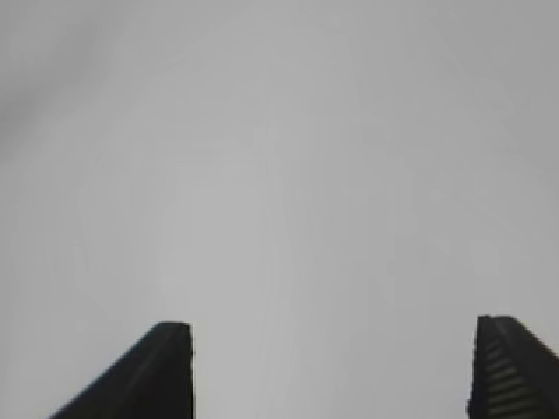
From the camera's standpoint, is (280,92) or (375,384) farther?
(280,92)

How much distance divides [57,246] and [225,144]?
128 millimetres

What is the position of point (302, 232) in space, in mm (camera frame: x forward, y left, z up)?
(437, -15, -15)

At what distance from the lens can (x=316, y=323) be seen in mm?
398

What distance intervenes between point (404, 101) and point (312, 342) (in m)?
0.208

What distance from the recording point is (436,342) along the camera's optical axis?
38.6 cm

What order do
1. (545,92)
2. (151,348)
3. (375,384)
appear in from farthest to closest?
(545,92), (375,384), (151,348)

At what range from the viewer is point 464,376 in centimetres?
37.3

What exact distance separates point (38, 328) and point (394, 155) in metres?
0.250

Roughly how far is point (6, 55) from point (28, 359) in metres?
0.258

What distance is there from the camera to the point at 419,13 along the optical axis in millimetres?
566

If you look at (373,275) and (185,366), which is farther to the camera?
(373,275)

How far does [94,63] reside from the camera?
537 millimetres

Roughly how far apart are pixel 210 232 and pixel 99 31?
0.217 m

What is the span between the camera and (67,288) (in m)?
0.419

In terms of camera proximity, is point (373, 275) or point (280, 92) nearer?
point (373, 275)

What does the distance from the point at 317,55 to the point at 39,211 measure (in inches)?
9.23

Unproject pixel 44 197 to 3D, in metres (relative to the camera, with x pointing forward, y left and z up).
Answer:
(0.459, 0.150, 0.007)

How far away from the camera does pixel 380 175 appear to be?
463 millimetres

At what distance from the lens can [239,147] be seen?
483 millimetres

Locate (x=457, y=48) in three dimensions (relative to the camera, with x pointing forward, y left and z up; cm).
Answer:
(53.8, -14.1, 12.8)

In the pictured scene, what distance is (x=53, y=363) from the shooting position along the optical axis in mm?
391

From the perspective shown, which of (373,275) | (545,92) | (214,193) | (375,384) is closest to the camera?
(375,384)
